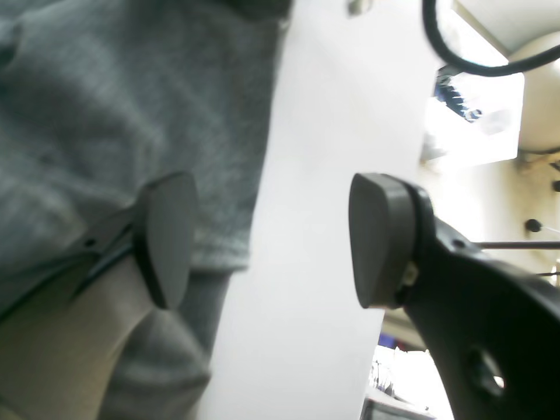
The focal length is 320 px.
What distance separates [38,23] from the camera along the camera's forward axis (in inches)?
5.39

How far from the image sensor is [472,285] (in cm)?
6.7

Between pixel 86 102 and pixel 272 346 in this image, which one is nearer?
pixel 86 102

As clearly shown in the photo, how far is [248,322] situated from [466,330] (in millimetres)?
151

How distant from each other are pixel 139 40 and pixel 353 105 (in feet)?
0.514

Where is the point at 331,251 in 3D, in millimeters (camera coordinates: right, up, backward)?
(38, -31, -234)

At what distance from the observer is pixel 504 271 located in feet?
0.203

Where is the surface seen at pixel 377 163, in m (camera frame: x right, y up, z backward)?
(0.080, 0.038, -0.260)

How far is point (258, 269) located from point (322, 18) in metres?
0.191

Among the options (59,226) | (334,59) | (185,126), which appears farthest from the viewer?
(334,59)

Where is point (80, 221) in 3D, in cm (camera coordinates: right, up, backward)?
(-8.1, -0.5, -12.9)

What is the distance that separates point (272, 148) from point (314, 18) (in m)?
0.107

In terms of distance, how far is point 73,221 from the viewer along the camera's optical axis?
5.02 inches

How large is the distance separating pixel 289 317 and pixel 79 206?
0.141 meters

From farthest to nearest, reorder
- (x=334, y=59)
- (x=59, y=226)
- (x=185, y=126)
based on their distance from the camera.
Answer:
(x=334, y=59) > (x=185, y=126) > (x=59, y=226)

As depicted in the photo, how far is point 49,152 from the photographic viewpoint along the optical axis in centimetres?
14.1

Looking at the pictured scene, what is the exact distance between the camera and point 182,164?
170 millimetres

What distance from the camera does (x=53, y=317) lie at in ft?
0.200

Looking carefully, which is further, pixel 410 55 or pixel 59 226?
pixel 410 55

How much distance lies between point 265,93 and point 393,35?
152 millimetres

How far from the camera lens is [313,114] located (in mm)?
233

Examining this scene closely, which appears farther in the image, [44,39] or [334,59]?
[334,59]

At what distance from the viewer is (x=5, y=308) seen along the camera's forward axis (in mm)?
55
